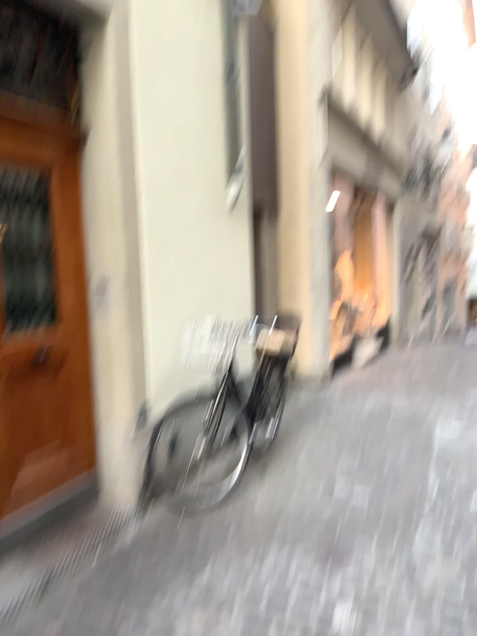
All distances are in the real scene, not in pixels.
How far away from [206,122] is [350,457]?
278cm

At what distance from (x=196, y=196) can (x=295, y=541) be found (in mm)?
2392

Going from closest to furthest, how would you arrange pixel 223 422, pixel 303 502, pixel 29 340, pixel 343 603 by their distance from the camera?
1. pixel 343 603
2. pixel 29 340
3. pixel 303 502
4. pixel 223 422

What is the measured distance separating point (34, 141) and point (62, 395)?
1390 millimetres

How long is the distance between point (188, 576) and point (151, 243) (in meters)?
1.90

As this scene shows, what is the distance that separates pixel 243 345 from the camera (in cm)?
458

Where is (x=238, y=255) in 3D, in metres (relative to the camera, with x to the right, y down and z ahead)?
(-0.01, -0.52, 4.59)

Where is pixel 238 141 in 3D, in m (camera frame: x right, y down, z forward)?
(-0.01, -1.47, 4.47)

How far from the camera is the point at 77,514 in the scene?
121 inches

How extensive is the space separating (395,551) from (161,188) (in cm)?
253

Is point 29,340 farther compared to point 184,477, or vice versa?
point 184,477

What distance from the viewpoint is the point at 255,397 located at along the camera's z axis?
14.5 feet

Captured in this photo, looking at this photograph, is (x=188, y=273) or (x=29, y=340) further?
(x=188, y=273)

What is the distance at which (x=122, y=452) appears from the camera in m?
3.13

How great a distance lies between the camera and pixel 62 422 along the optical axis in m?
3.06

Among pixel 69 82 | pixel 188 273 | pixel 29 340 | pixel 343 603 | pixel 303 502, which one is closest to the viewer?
pixel 343 603

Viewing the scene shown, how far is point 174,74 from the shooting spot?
11.6 feet

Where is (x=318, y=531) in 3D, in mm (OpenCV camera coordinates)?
(446, 1224, 3018)

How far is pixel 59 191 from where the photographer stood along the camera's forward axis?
2.99 meters

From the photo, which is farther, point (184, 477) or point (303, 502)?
point (184, 477)

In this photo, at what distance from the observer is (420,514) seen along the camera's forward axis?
3207mm

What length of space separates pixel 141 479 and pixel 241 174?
2646mm

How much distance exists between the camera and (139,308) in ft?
10.3
